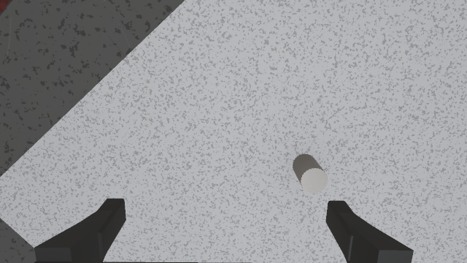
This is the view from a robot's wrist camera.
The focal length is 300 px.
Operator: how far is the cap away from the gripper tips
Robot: 63 mm
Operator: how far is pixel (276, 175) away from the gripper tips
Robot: 76 mm
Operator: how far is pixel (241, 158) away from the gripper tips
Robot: 69 mm
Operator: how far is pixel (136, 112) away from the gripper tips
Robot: 99 mm
